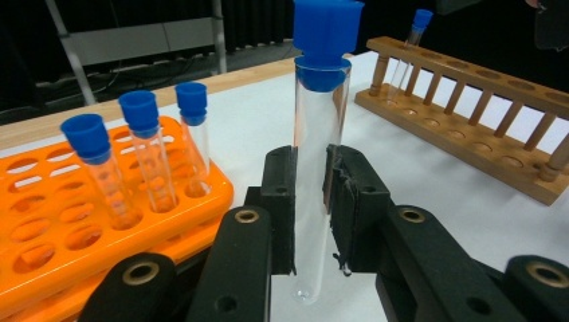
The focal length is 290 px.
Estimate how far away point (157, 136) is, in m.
0.147
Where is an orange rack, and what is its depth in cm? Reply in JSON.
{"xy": [62, 246], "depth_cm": 15.3}
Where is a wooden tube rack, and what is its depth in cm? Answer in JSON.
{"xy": [534, 171], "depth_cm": 28.2}
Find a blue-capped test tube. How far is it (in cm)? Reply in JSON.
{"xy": [83, 130], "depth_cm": 12.1}
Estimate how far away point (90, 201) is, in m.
0.179
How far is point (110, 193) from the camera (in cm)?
14.7
